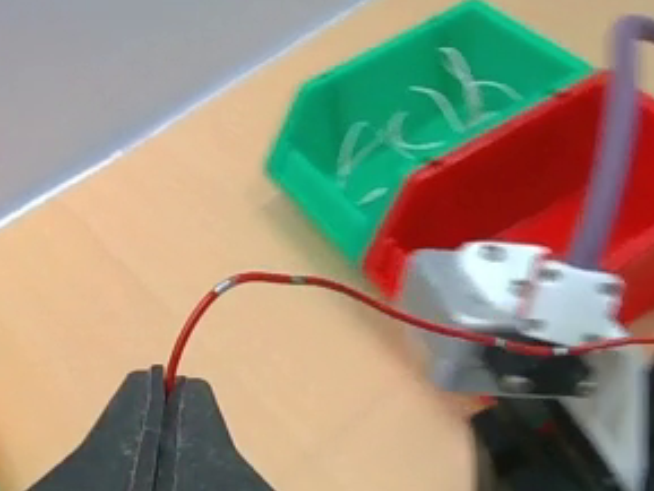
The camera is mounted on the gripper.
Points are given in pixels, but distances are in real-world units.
Let me check the distance from pixel <376, 467> to pixel <302, 200>.
Around 18.9 centimetres.

Which is further off, pixel <14, 78> or pixel <216, 365>?
Pixel <14, 78>.

Between pixel <376, 467> and pixel <652, 78>, what's closest to the camera?
Pixel <376, 467>.

Pixel <170, 478> is how far from the camera?
Around 9.4 centimetres.

